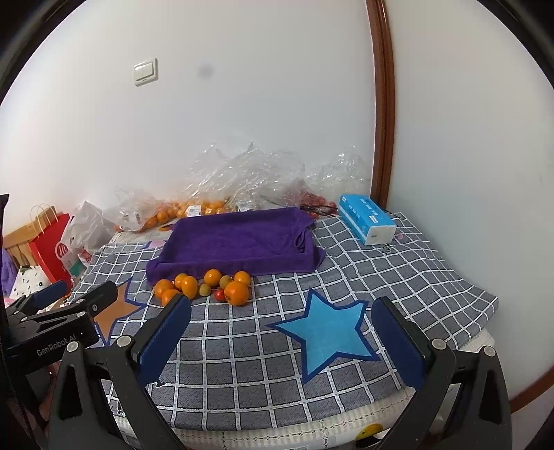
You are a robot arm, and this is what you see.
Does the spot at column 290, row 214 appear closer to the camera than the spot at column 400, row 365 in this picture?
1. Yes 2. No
2. No
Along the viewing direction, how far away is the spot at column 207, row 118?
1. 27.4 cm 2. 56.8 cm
2. 56.8 cm
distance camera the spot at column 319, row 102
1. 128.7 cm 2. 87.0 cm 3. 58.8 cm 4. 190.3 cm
3. 58.8 cm
